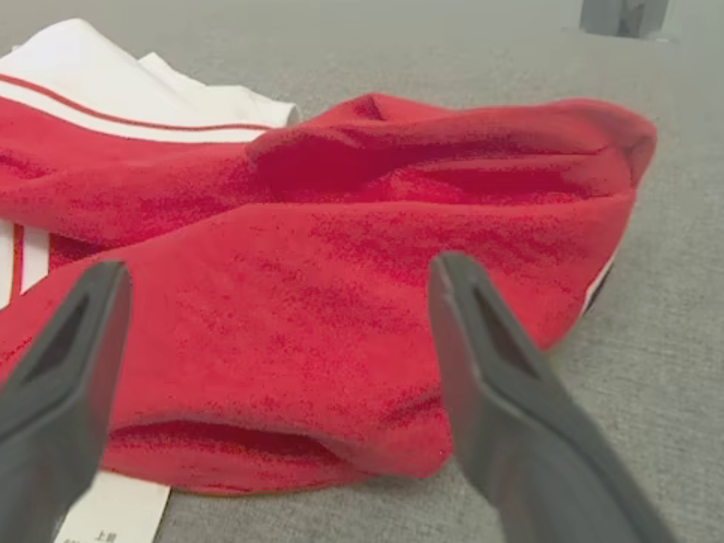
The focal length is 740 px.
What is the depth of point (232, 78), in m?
0.378
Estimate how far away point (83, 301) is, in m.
0.098
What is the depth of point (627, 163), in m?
0.207
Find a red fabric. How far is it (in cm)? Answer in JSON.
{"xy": [275, 233], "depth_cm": 19.3}
